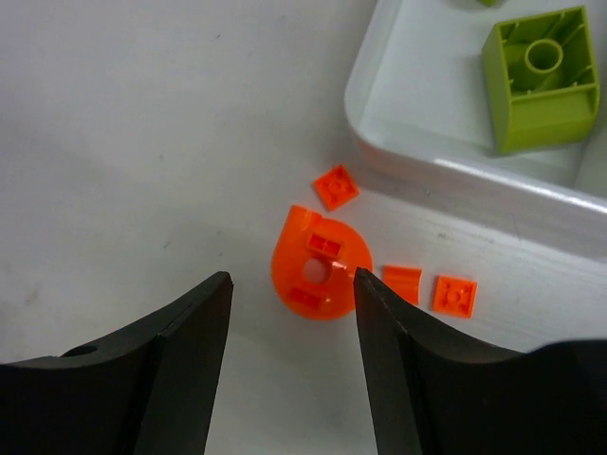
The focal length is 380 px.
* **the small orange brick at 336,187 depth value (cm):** 17
